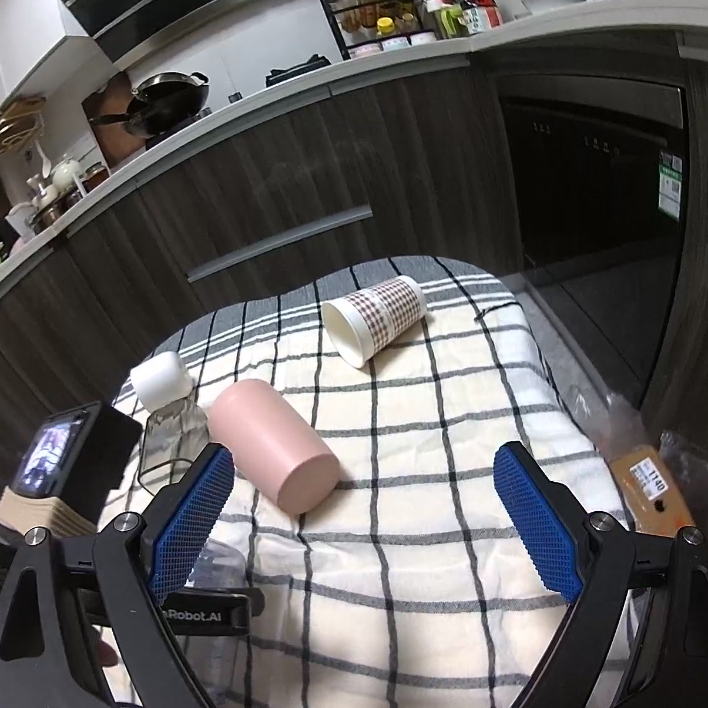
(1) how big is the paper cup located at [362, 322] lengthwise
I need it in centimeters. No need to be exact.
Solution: 11 centimetres
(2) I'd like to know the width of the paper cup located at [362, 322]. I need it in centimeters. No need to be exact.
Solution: 6 centimetres
